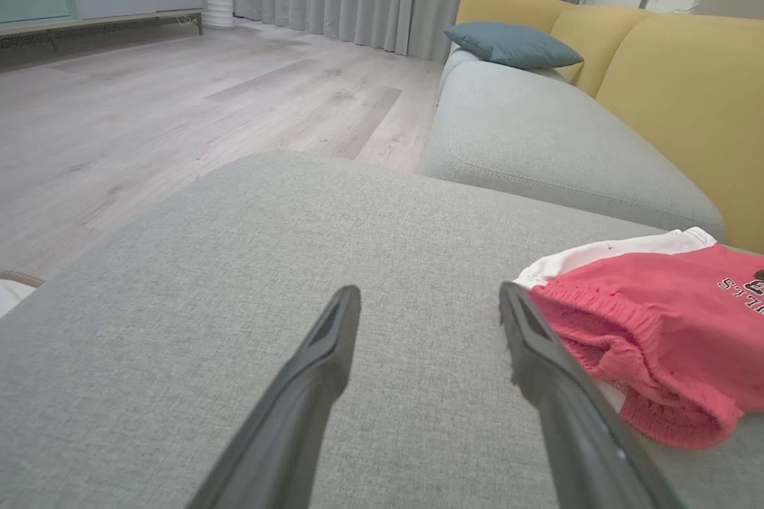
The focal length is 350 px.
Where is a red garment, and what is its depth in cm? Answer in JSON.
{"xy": [718, 343], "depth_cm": 18.0}
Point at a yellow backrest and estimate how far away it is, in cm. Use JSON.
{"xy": [754, 97], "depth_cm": 67.6}
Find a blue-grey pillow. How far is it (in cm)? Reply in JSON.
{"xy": [506, 43], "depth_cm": 146.0}
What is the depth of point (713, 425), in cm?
16.7
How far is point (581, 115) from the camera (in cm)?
91.4
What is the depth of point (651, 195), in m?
0.61
